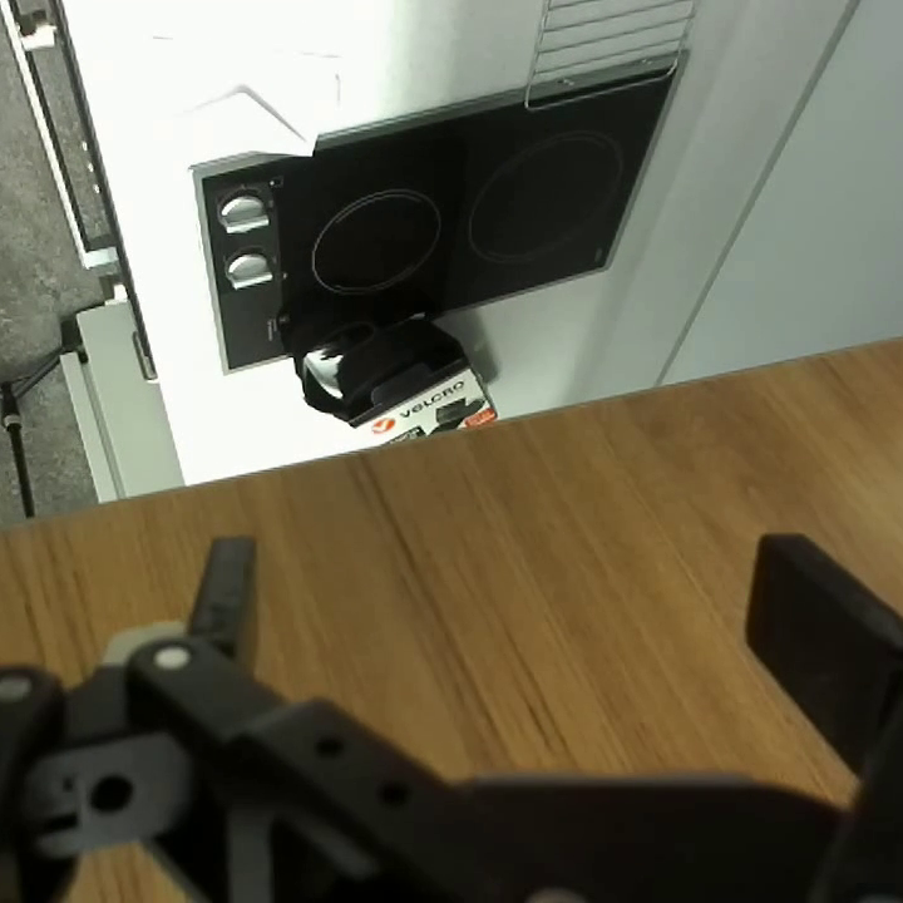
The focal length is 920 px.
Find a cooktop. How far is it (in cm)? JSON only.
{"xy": [449, 208], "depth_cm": 94.0}
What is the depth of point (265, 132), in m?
0.797
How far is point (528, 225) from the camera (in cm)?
99.5
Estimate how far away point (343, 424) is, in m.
1.169
